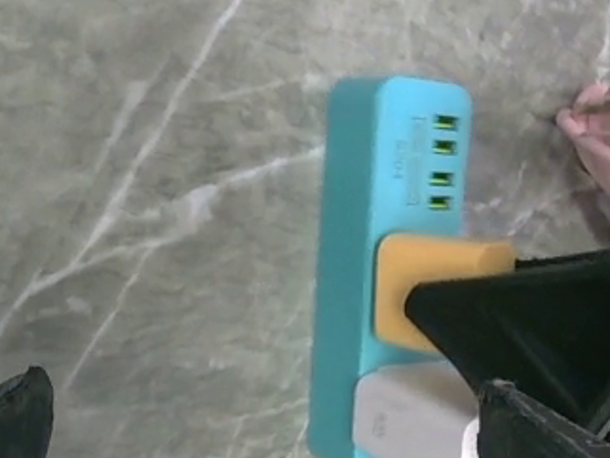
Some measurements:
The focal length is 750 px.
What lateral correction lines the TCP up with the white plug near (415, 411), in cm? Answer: 5 cm to the right to line up with the white plug near (415, 411).
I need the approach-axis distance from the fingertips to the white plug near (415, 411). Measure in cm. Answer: Something like 5 cm.
